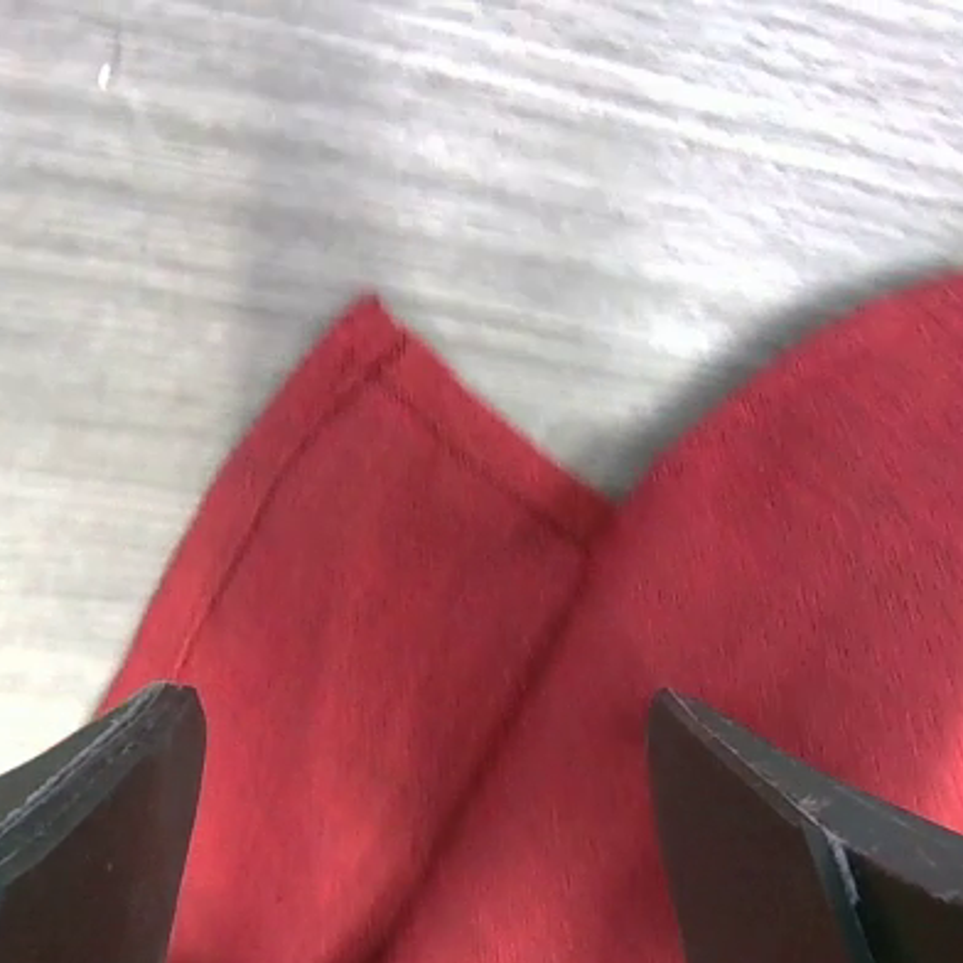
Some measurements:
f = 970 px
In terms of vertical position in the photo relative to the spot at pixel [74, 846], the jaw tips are further up.
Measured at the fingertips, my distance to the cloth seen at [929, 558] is 8 cm.
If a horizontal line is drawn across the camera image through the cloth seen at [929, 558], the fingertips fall below it.
